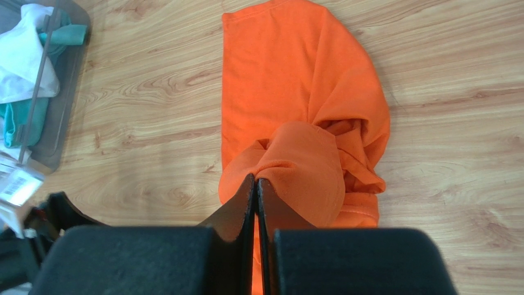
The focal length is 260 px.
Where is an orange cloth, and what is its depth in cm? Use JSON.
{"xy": [306, 113], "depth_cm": 36.2}
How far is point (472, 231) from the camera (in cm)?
27.8
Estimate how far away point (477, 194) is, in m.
0.280
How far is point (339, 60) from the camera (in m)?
0.340
